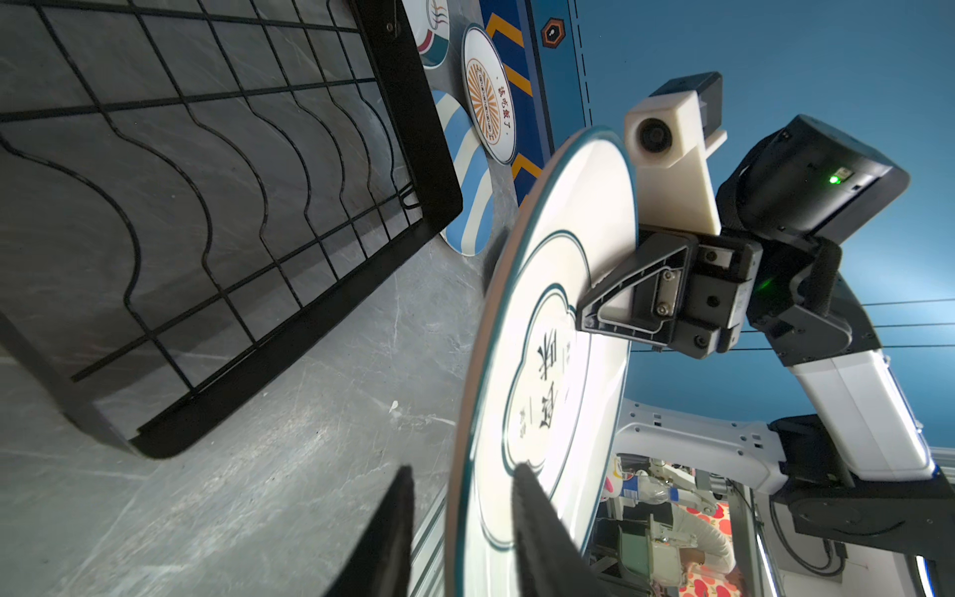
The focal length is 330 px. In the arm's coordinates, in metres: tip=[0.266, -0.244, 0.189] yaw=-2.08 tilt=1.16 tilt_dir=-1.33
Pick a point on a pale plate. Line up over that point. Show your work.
Pale plate: at (545, 374)
Spot straight below the gripper: (462, 486)
Gap right in the picture ≈ 0.067 m
Gap up in the picture ≈ 0.028 m
Picture right, in the arm's axes = (cos(yaw), sin(yaw)) = (cos(-2.08), sin(-2.08)) = (-0.487, -0.873)
Picture up, in the arm's axes = (-sin(yaw), cos(yaw)) = (0.873, -0.487)
Move = gap right × picture right + gap up × picture up = 0.067 × (-0.487, -0.873) + 0.028 × (0.873, -0.487) = (-0.008, -0.072) m
Goal = tip + move = (0.266, -0.244) + (-0.008, -0.072) = (0.258, -0.316) m
Length of the move = √((-0.008)² + (-0.072)²) = 0.072 m
Lined up before the move (within 0.02 m)? 0.072 ≥ 0.02, so no
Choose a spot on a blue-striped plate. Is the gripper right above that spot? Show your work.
Blue-striped plate: at (465, 233)
Spot straight below the gripper: (462, 486)
Gap right in the picture ≈ 0.297 m
Gap up in the picture ≈ 0.207 m
Picture right, in the arm's axes = (cos(yaw), sin(yaw)) = (cos(-2.08), sin(-2.08)) = (-0.487, -0.873)
Picture up, in the arm's axes = (-sin(yaw), cos(yaw)) = (0.873, -0.487)
Move = gap right × picture right + gap up × picture up = 0.297 × (-0.487, -0.873) + 0.207 × (0.873, -0.487) = (0.036, -0.360) m
Goal = tip + move = (0.266, -0.244) + (0.036, -0.360) = (0.302, -0.604) m
Length of the move = √(0.036² + (-0.360)²) = 0.362 m
Lined up (within 0.02 m)? 0.362 ≥ 0.02, so no
